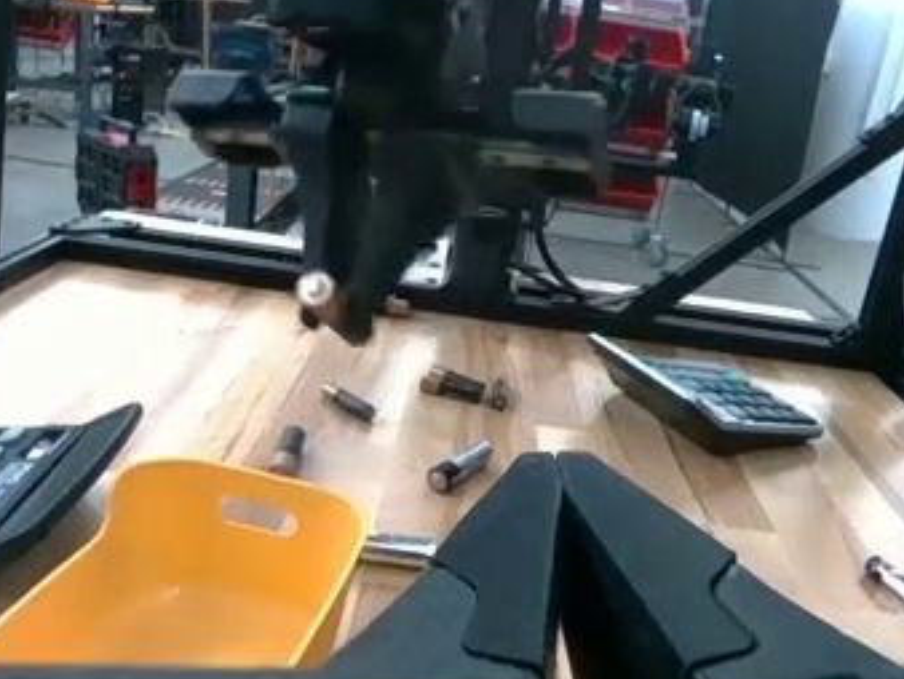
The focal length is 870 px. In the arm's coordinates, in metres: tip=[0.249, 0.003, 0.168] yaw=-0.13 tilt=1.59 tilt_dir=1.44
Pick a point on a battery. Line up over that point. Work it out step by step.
Battery: pixel (458, 469)
Spot straight below the gripper: below the image
Error right in the image ~ -0.004 m
Error up in the image ~ 0.344 m
Image right, in the arm's axes = (cos(yaw), sin(yaw)) = (cos(-0.13), sin(-0.13)) = (0.992, -0.130)
Image up, in the arm's axes = (-sin(yaw), cos(yaw)) = (0.130, 0.992)
Move = error right * image right + error up * image up = -0.004 * (0.992, -0.130) + 0.344 * (0.130, 0.992) = (0.041, 0.342) m
Goal = tip + move = (0.249, 0.003) + (0.041, 0.342) = (0.290, 0.345) m
Distance to move = sqrt(0.041**2 + 0.342**2) = 0.344 m
Lined up already (within 0.02 m)? 0.344 >= 0.02, so no
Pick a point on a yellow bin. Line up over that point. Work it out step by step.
Yellow bin: pixel (201, 586)
Spot straight below the gripper: below the image
Error right in the image ~ -0.107 m
Error up in the image ~ 0.212 m
Image right, in the arm's axes = (cos(yaw), sin(yaw)) = (cos(-0.13), sin(-0.13)) = (0.992, -0.130)
Image up, in the arm's axes = (-sin(yaw), cos(yaw)) = (0.130, 0.992)
Move = error right * image right + error up * image up = -0.107 * (0.992, -0.130) + 0.212 * (0.130, 0.992) = (-0.079, 0.224) m
Goal = tip + move = (0.249, 0.003) + (-0.079, 0.224) = (0.170, 0.227) m
Distance to move = sqrt((-0.079)**2 + 0.224**2) = 0.238 m
Lined up already (within 0.02 m)? 0.238 >= 0.02, so no
